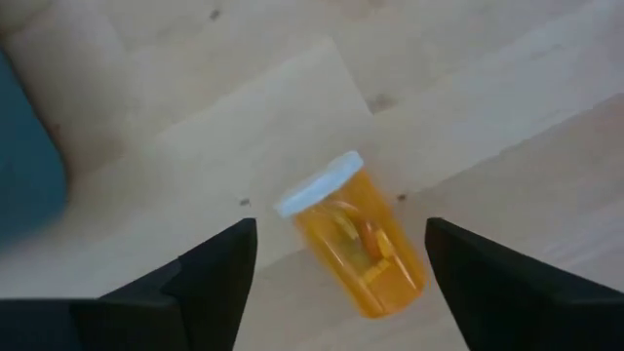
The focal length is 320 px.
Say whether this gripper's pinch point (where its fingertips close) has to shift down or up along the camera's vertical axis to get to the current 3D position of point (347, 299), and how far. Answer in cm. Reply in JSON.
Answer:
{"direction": "down", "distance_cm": 4.8}

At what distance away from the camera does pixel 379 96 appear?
0.162 meters

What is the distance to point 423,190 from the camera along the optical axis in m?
0.165

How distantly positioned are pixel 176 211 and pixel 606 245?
0.750 ft

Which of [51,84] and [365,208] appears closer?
[365,208]

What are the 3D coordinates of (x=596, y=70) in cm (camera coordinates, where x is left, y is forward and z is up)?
(-13.9, 15.4, 5.3)

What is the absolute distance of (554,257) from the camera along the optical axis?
0.164m

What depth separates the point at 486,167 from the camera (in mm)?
162

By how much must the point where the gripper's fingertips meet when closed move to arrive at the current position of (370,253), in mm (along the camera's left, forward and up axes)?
(-15, 32, -14)

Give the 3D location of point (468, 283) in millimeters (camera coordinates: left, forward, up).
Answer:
(-40, 82, -27)

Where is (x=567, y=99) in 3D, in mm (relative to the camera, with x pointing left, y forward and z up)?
(-127, 156, 39)

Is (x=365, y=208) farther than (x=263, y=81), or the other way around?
(x=263, y=81)

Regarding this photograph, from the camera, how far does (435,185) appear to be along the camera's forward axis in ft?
0.539

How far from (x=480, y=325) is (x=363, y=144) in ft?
0.339

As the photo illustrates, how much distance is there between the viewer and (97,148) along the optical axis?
17.4cm

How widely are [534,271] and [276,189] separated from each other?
124mm

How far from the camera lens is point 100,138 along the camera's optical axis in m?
0.174

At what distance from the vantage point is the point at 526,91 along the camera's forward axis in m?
0.157

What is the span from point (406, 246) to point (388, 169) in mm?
41

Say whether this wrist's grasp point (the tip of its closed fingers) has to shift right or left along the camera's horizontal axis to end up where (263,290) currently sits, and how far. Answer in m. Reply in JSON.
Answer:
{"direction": "left", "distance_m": 0.039}

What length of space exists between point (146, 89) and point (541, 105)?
0.674 ft

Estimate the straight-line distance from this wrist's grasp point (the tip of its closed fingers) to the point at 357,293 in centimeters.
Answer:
4.6

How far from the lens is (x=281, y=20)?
0.161 metres

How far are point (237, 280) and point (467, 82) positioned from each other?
0.144m
